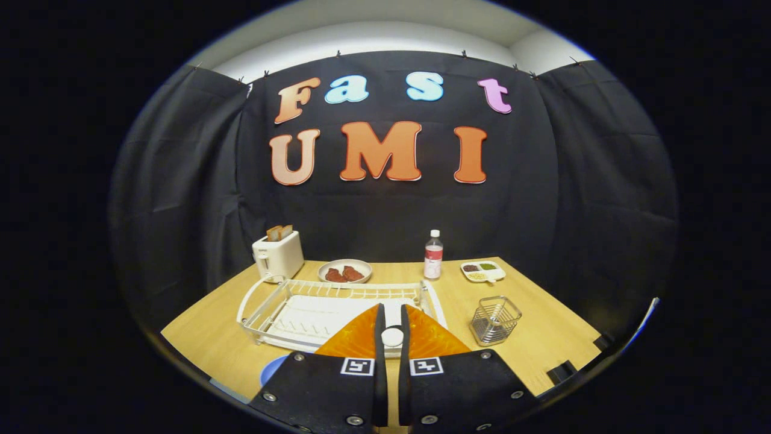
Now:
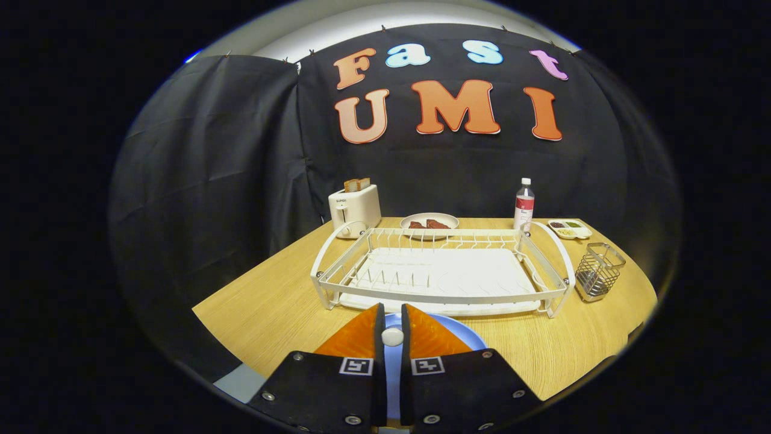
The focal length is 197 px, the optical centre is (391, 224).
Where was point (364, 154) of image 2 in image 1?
[291, 195]
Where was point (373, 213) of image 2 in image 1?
[295, 259]
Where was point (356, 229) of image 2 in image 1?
[276, 278]
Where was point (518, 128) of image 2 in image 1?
[440, 173]
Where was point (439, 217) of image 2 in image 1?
[355, 263]
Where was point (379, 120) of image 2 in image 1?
[307, 162]
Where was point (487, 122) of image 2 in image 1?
[409, 169]
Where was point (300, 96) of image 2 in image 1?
[242, 124]
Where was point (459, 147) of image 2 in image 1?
[379, 194]
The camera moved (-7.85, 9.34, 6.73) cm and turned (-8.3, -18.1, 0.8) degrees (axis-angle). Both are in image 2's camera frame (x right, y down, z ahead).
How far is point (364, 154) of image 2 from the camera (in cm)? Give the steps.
Same point in image 1: (291, 195)
Lens distortion: too large to triangulate
Estimated depth ≈ 87.1 cm
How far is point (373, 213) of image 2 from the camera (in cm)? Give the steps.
Same point in image 1: (295, 259)
Lens distortion: too large to triangulate
Estimated depth ≈ 68.1 cm
